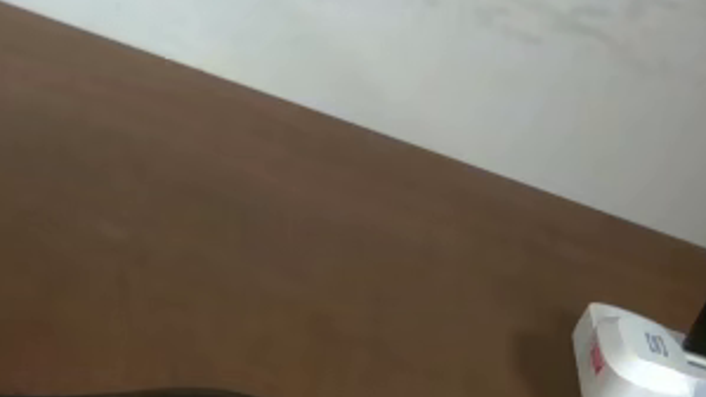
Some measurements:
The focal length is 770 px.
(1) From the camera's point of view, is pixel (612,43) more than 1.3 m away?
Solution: No
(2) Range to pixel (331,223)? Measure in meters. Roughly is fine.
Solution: 0.49 m
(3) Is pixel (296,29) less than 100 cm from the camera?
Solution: Yes
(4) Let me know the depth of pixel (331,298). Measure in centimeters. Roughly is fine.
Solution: 42 cm
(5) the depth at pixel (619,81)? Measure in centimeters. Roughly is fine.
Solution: 60 cm
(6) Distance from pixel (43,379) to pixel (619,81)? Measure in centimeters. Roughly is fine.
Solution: 47 cm
